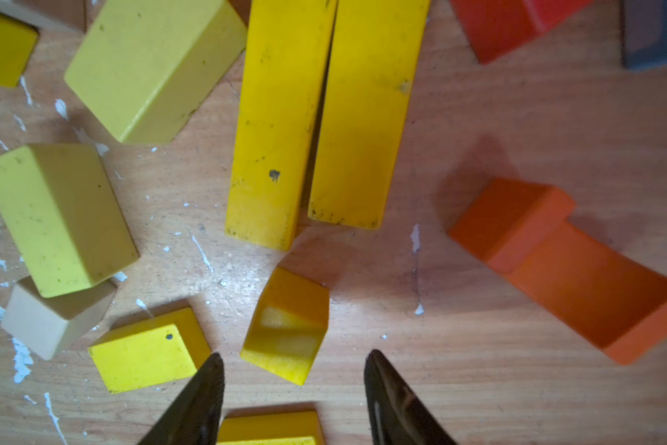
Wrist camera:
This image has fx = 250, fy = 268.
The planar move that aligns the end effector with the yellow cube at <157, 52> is 4.8cm to the left and 9.7cm up.
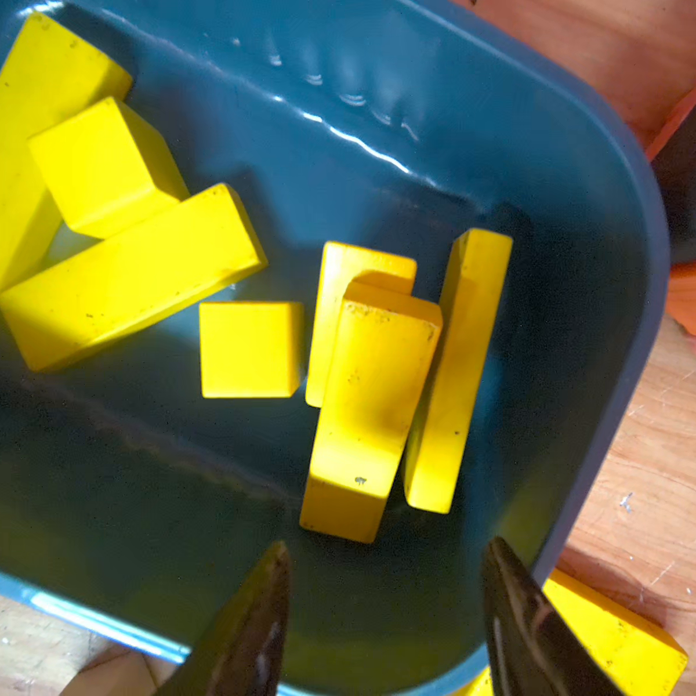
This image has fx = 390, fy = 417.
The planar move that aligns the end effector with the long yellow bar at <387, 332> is 0.2cm to the left and 3.9cm up.
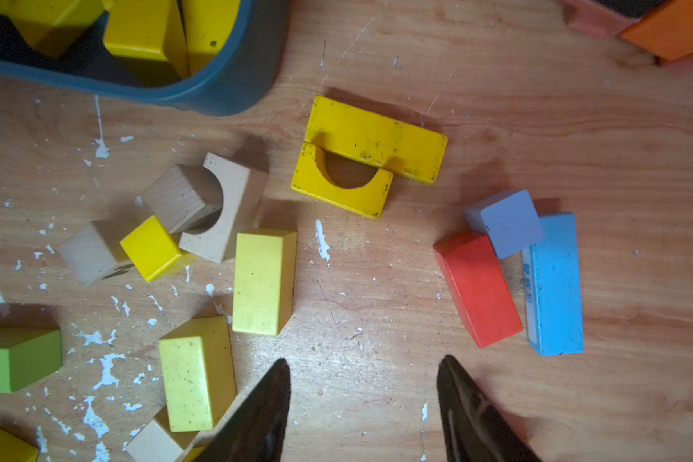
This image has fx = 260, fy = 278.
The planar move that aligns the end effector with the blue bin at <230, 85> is 7.4cm to the left and 8.6cm up.
